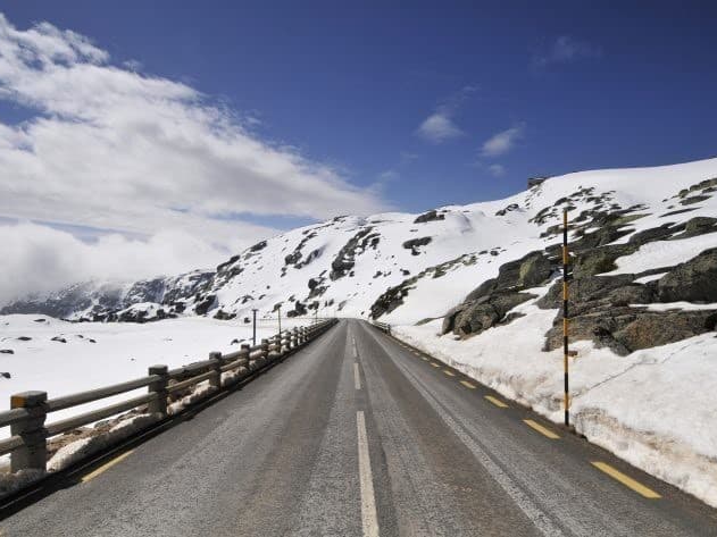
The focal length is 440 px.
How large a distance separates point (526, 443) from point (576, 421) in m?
1.38

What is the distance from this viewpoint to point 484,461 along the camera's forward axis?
6.00 metres

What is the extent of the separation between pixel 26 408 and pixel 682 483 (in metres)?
8.05

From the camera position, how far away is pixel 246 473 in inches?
218

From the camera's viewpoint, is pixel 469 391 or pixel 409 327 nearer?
pixel 469 391

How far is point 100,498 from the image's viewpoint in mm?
4915

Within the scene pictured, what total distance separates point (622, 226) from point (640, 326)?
34.5 metres

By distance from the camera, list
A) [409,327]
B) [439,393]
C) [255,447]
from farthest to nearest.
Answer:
[409,327]
[439,393]
[255,447]

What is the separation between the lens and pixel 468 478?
5.39 metres

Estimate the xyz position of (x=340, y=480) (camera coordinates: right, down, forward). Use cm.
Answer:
(-22, 255, 531)

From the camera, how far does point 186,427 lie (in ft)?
26.8

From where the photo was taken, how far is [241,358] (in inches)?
590

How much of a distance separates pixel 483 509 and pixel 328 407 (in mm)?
5470

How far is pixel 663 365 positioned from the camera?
8241mm

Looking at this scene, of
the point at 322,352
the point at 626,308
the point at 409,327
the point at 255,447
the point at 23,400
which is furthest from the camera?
the point at 409,327

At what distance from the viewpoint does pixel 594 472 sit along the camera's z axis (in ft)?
18.6

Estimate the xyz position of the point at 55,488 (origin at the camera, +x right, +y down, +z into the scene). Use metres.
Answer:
(-3.66, 2.66, 5.29)

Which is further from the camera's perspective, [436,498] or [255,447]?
[255,447]

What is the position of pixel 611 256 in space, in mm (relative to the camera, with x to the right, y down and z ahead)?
(13129, -629, 23322)

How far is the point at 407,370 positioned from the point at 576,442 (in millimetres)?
8692

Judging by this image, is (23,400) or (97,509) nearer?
(97,509)

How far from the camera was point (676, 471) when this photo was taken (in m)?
5.35

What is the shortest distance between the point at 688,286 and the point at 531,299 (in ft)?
32.7
